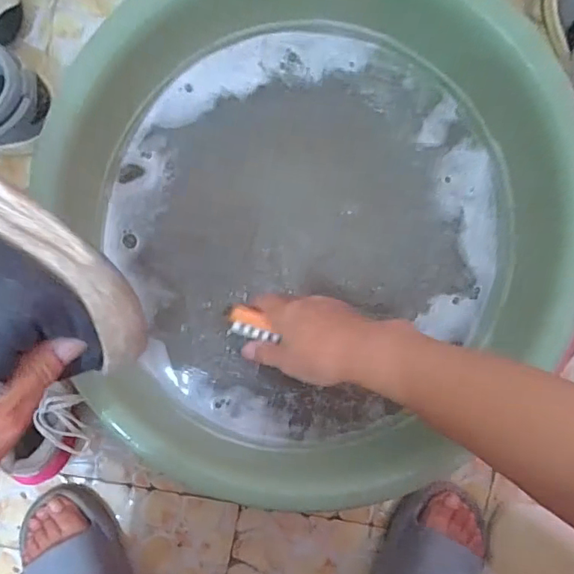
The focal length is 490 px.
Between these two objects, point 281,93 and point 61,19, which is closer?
point 281,93

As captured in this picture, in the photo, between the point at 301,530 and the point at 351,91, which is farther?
the point at 301,530

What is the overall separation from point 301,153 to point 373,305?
15.7cm

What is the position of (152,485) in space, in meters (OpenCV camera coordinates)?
(-0.162, 0.237, 0.545)

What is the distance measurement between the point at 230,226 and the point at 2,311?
0.953 feet

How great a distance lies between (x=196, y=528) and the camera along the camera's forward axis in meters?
0.553

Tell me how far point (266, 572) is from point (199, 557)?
0.085 meters

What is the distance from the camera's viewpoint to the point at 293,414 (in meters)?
0.475

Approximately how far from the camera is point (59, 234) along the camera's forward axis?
9.80 inches

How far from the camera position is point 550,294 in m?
0.447

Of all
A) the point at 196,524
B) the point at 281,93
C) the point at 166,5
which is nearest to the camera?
the point at 166,5

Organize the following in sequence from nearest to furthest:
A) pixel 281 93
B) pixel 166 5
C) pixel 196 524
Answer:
pixel 166 5, pixel 281 93, pixel 196 524

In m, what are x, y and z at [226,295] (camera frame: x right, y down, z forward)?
(-0.061, 0.011, 0.482)

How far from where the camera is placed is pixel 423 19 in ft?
1.593

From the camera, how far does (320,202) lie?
0.493 metres

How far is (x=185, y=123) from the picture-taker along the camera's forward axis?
1.586ft

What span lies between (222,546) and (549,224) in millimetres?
495

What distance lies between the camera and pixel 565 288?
440 mm

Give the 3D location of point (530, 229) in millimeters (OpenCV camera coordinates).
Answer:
(209, -44, 470)

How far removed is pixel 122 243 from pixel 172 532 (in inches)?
13.63

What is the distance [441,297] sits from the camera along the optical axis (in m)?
0.496

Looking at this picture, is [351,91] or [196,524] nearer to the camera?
[351,91]

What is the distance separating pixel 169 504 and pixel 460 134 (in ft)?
1.631
